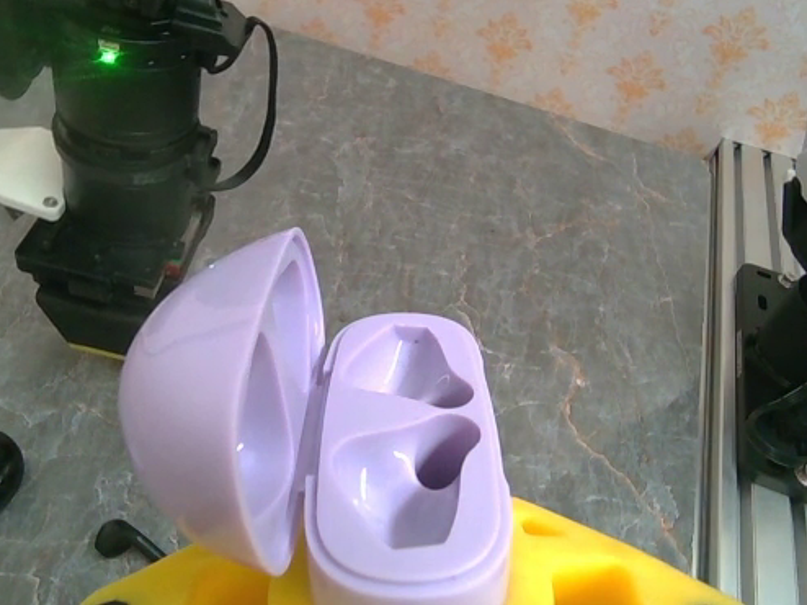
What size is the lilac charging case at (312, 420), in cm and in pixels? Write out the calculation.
True span ≈ 4.3 cm
Opposite edges: (171, 296), (505, 590)
Span in the image = √((505 - 171)² + (590 - 296)²) = 445 px
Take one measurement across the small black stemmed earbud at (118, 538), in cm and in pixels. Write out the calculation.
True span ≈ 2.6 cm
Opposite edges: (95, 537), (152, 541)
Span in the image = √((152 - 95)² + (541 - 537)²) = 57 px
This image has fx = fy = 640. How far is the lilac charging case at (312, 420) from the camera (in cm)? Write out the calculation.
Depth = focal length × true span / span in the image = 640 × 4.3 / 445 = 6.2 cm
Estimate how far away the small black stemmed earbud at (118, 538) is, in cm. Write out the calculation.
Depth = focal length × true span / span in the image = 640 × 2.6 / 57 = 29.2 cm
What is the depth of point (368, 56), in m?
0.68
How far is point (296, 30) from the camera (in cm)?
74.8
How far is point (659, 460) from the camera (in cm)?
36.7
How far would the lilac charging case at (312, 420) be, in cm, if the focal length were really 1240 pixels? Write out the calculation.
Depth = focal length × true span / span in the image = 1240 × 4.3 / 445 = 12.0 cm
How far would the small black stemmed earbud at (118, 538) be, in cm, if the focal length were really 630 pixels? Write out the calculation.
Depth = focal length × true span / span in the image = 630 × 2.6 / 57 = 28.7 cm
